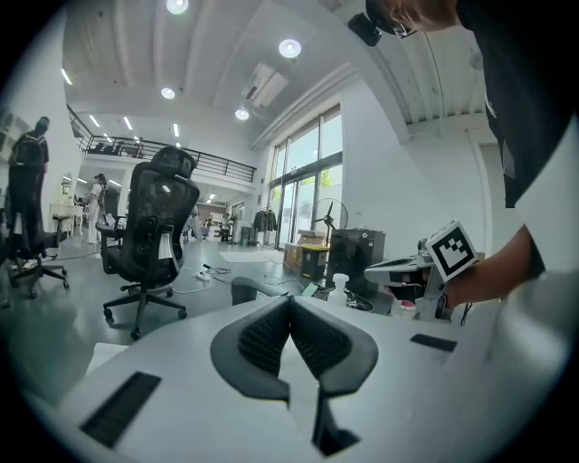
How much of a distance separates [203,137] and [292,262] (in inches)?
258.42

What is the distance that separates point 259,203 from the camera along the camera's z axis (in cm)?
626.5

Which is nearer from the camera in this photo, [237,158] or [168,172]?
[168,172]

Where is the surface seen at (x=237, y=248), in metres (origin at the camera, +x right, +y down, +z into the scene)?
(-1.902, 0.682, 4.889)

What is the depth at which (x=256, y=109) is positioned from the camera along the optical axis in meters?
4.607

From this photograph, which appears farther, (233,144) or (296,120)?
(233,144)

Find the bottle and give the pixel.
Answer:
[339,288]

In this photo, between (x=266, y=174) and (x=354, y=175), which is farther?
(x=266, y=174)

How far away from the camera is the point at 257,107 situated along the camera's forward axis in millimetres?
4456

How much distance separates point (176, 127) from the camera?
4.031 m

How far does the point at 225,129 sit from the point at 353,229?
719.1cm

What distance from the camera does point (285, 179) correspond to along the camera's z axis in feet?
17.283

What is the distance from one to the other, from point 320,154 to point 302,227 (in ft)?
7.932

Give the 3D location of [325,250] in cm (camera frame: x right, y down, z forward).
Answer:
(63.2, 34.8, 230.6)

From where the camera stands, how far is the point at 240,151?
20.194ft

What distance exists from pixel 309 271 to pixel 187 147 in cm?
681.1

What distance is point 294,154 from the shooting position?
5.126 m

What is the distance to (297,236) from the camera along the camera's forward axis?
15.138 ft
